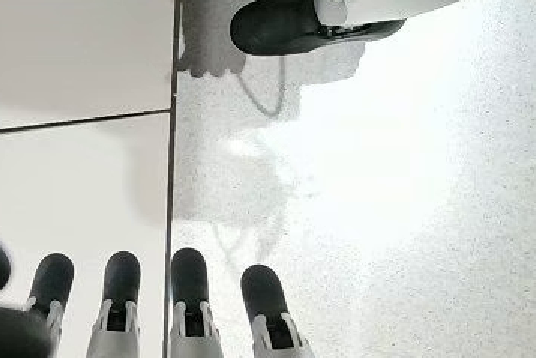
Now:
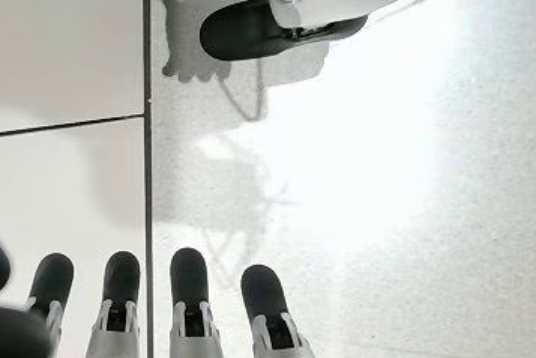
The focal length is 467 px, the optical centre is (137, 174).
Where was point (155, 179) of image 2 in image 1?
[176, 175]
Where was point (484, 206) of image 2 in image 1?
[517, 218]
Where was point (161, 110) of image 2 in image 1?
[186, 106]
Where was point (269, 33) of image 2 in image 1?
[303, 30]
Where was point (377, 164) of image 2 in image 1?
[408, 170]
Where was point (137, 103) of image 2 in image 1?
[162, 98]
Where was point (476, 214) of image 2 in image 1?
[509, 225]
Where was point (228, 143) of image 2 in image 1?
[253, 141]
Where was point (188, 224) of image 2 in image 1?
[209, 223]
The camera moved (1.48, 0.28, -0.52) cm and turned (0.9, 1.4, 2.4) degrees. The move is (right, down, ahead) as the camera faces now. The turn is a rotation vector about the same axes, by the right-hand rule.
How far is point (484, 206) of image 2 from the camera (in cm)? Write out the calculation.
In image 1: (517, 218)
Lens distortion: too large to triangulate
Depth by eye ≈ 56.5 cm
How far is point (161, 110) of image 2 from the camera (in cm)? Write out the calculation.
In image 1: (186, 106)
Lens distortion: small
With the camera's turn undone = (186, 106) rotated by (-0.9, -1.4, -2.4) degrees = (172, 112)
Parallax in x = 172 - 161 = 11 px
Pixels from centre = 172 - 137 = 35 px
Depth = (focal length · move right - pixels from centre · move ahead) / parallax = (467 · 1.48 - 35 · (-0.52)) / 11 = (691.16 - (-18.2)) / 11 = 709.36 / 11 = 64.5 cm
